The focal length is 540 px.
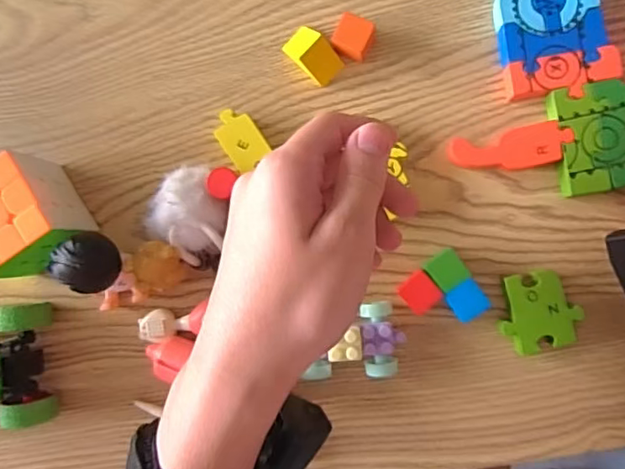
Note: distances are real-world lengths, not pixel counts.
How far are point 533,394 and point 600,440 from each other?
0.05 m

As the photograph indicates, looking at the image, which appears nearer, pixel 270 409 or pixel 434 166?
pixel 270 409

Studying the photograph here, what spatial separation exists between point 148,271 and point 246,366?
143 mm

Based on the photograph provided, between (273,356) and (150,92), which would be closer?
(273,356)

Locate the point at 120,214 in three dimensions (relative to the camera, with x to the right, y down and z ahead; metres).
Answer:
(-0.131, -0.013, 0.371)

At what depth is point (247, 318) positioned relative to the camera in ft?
0.68

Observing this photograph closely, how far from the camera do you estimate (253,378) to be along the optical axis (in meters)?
0.20

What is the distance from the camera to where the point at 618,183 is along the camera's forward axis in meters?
0.32

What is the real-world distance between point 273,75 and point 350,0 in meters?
0.07

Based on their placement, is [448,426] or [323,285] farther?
[448,426]

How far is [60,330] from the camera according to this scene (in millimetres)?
367

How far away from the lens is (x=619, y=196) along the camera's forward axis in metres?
0.33

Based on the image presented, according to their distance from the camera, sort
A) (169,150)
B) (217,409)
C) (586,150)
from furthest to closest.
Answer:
(169,150), (586,150), (217,409)

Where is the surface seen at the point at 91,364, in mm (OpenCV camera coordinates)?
(-148, 87, 366)

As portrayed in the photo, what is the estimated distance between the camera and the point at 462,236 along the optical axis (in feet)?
1.12

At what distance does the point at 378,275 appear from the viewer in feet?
1.13

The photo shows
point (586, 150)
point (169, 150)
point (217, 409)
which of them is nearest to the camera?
point (217, 409)

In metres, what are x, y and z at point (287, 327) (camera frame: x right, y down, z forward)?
(-0.009, 0.035, 0.203)

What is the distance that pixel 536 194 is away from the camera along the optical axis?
1.108 feet

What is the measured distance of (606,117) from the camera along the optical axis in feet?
1.05

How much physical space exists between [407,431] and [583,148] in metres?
0.20

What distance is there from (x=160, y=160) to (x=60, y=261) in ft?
0.32

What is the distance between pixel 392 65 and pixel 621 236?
0.17m
